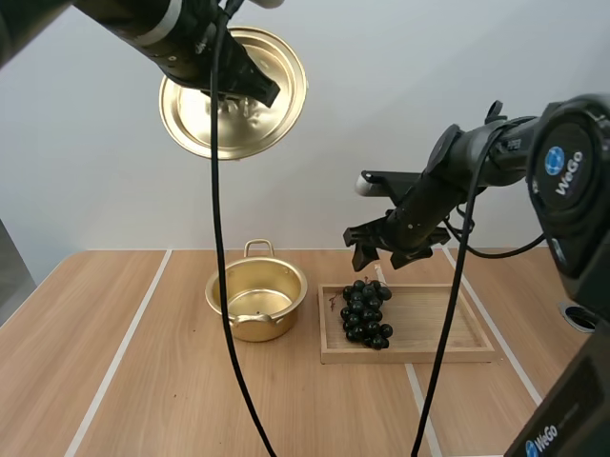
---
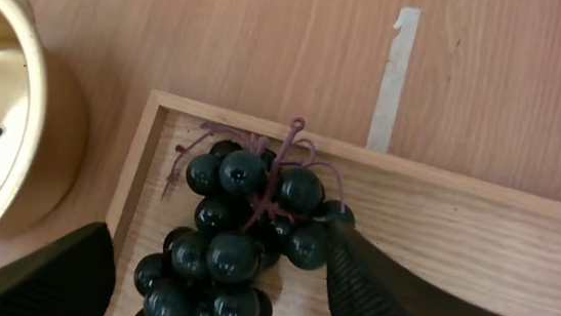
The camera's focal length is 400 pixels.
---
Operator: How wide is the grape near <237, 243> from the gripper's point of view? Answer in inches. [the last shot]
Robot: approximately 0.9 inches
